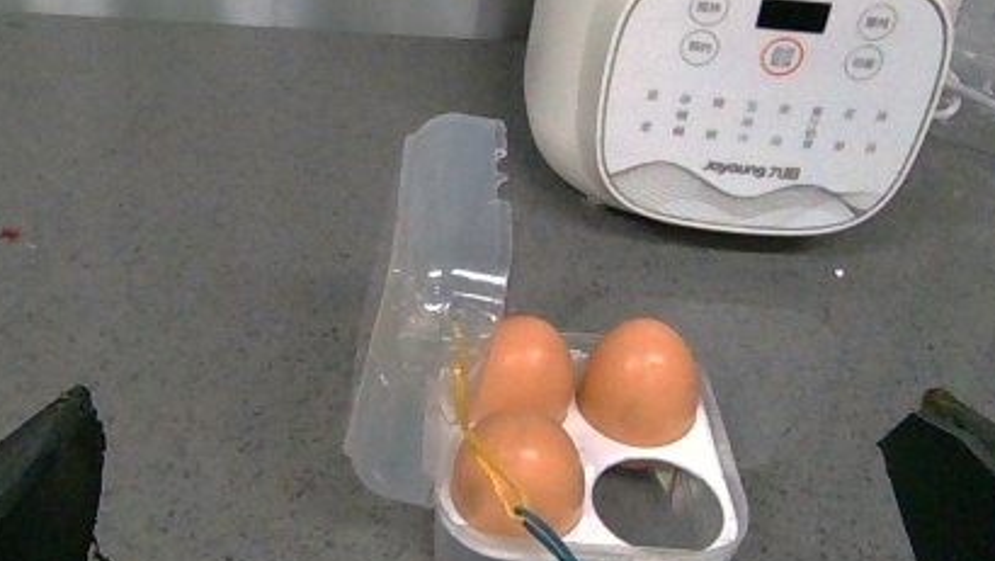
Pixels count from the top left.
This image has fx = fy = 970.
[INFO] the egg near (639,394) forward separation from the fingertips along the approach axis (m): 0.175
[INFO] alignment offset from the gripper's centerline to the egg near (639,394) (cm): right by 6.9, down by 14.4
